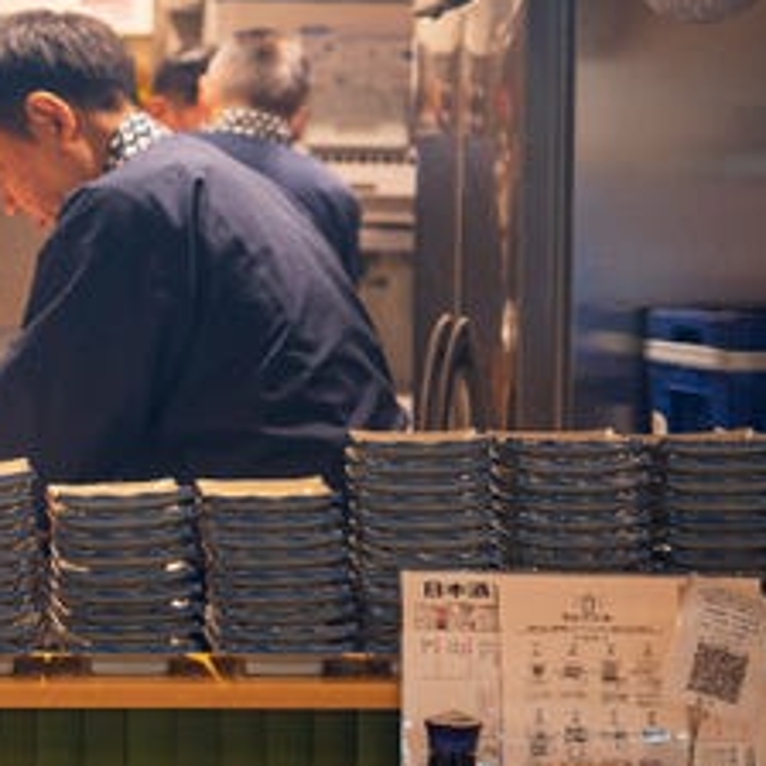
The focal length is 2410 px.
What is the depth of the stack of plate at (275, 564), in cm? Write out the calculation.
Edges: (275, 481), (275, 672)
Physical size ≈ 21.9 cm
Apparent size = 672 - 481 = 191 px
Depth = focal length × physical size / apparent size = 2410 × 21.9 / 191 = 276.3 cm
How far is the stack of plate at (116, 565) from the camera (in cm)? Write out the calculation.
Edges: (126, 484), (126, 670)
Physical size ≈ 21.4 cm
Apparent size = 670 - 484 = 186 px
Depth = focal length × physical size / apparent size = 2410 × 21.4 / 186 = 277.3 cm
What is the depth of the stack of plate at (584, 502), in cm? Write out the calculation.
Edges: (499, 498), (654, 498)
Physical size ≈ 18.0 cm
Apparent size = 654 - 499 = 155 px
Depth = focal length × physical size / apparent size = 2410 × 18.0 / 155 = 279.9 cm
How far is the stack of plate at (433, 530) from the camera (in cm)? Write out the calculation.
Edges: (394, 434), (394, 658)
Physical size ≈ 25.8 cm
Apparent size = 658 - 434 = 224 px
Depth = focal length × physical size / apparent size = 2410 × 25.8 / 224 = 277.6 cm
